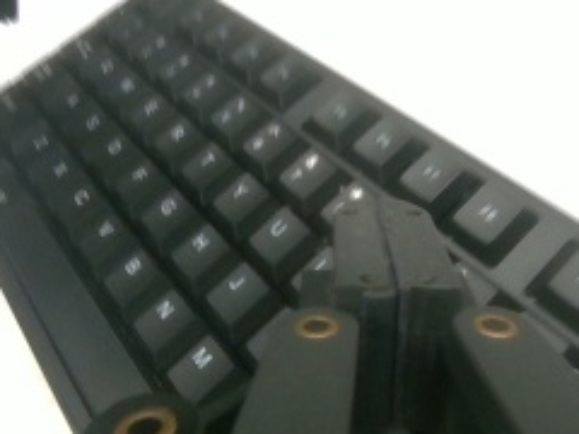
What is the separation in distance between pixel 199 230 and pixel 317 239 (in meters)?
0.036

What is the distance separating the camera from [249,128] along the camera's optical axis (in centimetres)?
17.2

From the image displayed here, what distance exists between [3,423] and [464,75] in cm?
18.9

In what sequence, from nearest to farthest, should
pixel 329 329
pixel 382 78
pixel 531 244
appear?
pixel 329 329
pixel 531 244
pixel 382 78

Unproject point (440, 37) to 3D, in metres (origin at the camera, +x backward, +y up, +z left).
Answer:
(-0.200, 0.071, -0.059)

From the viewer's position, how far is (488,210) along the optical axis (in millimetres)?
130

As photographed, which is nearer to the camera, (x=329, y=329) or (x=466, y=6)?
(x=329, y=329)

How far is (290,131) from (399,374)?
0.102 meters

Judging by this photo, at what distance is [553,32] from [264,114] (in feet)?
0.369

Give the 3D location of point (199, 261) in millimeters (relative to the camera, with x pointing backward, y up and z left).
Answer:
(-149, -12, 25)

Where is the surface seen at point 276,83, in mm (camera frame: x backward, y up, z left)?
(-176, 45, 4)

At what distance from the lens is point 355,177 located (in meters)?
0.152

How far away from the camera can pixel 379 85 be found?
0.639ft

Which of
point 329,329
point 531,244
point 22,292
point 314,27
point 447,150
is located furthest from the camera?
point 314,27

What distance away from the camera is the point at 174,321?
142 millimetres

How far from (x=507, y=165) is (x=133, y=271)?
119 millimetres

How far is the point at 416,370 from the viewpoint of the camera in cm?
7.6

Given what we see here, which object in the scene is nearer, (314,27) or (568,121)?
(568,121)

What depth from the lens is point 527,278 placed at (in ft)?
0.399

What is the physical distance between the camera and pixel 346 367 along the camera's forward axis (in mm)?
61

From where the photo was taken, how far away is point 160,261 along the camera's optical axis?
0.159m
